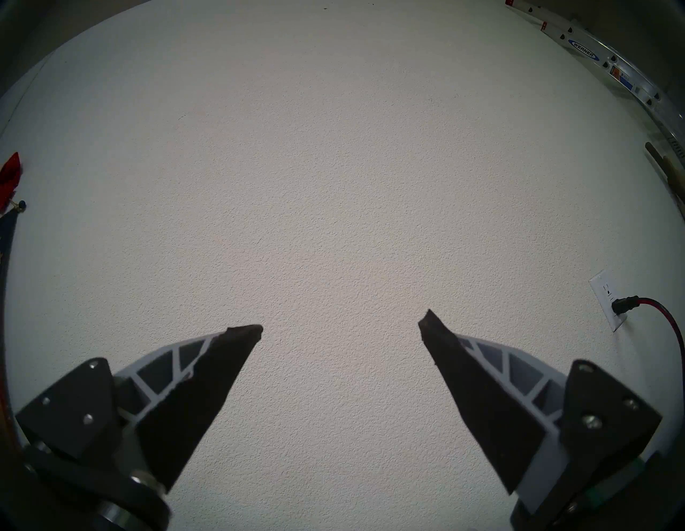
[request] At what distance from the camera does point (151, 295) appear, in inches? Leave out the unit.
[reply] 14.1
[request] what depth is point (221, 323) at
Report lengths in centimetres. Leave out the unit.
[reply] 35.2
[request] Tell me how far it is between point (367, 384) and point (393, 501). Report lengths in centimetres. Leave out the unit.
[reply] 15.1
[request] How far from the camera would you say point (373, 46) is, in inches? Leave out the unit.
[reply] 27.0
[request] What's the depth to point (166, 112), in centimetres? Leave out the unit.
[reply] 52.0
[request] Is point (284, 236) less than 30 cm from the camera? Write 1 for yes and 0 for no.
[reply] 0
